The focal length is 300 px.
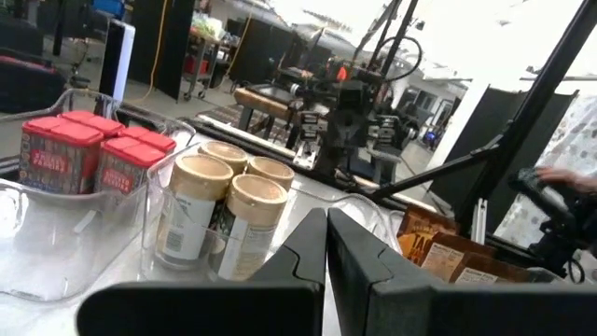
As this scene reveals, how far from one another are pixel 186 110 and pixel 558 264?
4356 mm

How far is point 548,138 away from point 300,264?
3.395 metres

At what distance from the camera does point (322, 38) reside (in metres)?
4.163

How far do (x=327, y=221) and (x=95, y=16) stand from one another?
5.765m

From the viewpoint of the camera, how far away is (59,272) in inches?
10.63

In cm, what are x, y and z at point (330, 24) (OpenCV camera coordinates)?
(42.1, -203.2, 418.5)

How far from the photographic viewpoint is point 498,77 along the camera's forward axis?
4.046m

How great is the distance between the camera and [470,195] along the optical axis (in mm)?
715

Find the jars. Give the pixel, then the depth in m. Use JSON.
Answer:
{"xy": [234, 200], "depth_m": 0.285}

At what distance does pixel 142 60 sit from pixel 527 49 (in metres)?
5.351

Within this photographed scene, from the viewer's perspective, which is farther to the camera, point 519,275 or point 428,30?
point 428,30

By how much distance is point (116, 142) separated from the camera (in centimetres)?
35.0

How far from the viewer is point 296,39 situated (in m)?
4.079

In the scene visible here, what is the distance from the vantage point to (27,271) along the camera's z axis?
0.854ft

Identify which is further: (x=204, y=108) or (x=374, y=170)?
(x=204, y=108)

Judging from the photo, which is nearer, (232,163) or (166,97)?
(232,163)

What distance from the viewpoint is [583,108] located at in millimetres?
2363

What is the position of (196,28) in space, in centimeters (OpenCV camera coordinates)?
(-160.0, -218.7, 461.1)
